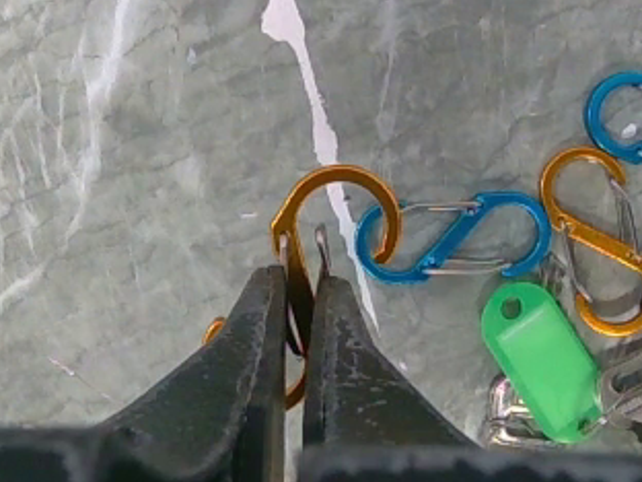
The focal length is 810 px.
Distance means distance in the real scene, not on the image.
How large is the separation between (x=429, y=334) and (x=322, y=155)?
0.06 m

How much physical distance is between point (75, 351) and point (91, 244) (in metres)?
0.03

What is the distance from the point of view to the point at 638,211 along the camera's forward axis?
0.21 metres

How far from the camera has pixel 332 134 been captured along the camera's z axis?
21.4 cm

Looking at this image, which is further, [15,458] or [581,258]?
[581,258]

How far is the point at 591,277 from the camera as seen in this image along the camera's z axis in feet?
0.71

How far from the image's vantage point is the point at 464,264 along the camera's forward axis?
21.8 centimetres

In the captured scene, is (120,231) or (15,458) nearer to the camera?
(15,458)

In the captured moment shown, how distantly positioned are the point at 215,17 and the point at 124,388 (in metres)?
0.10

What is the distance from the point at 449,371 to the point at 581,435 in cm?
4.0

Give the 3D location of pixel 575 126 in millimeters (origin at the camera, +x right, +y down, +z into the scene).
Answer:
(68, -30, 211)

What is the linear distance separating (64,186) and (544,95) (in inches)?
5.14

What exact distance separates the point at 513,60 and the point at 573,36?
0.02 m

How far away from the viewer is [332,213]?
0.22 m

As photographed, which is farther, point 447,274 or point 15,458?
point 447,274

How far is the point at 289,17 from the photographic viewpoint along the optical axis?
20.9 cm

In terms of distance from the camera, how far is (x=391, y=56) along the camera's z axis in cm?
21.0

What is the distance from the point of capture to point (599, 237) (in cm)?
21.0

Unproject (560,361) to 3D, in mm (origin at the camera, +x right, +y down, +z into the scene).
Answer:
(64, 32, 217)

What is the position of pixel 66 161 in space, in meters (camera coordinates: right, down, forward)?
(-0.068, -0.021, 0.217)

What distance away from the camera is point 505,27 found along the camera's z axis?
208mm
